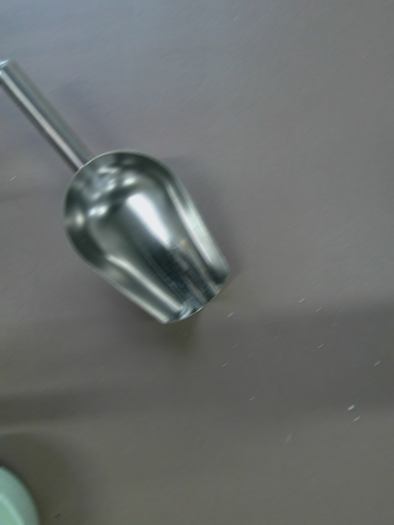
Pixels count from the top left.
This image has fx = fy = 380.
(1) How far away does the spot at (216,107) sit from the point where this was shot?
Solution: 32.9 centimetres.
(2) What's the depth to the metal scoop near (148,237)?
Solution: 30.6 centimetres.
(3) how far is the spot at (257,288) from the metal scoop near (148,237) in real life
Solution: 10.4 centimetres.
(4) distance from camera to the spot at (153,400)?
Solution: 33.2 centimetres.
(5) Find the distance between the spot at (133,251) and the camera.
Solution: 30.5 centimetres.
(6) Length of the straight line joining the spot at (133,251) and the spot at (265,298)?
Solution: 12.0 centimetres.
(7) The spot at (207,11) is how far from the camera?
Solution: 32.8 centimetres.
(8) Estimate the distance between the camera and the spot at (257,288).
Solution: 32.9 centimetres.
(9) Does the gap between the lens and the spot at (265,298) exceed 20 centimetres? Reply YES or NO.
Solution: YES.
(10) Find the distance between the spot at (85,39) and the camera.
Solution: 33.0 centimetres.
